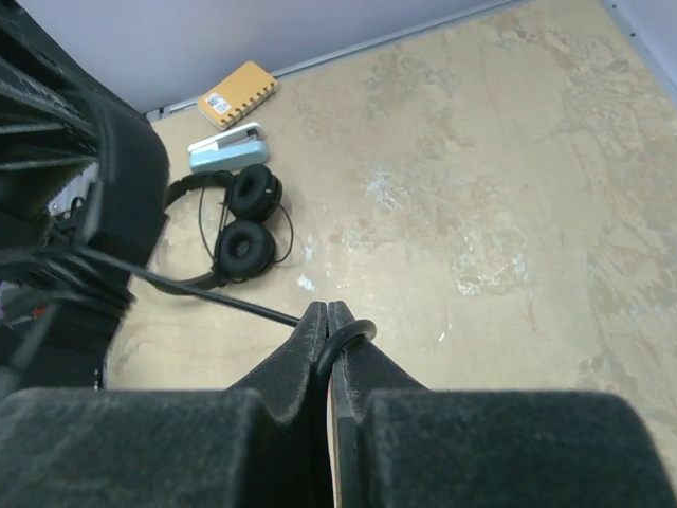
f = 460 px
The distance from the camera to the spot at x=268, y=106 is 65.4 cm.
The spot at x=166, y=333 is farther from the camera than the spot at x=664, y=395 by 13.1 cm.
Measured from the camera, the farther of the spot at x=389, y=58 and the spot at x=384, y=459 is the spot at x=389, y=58.
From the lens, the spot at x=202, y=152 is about 60.3 cm away.
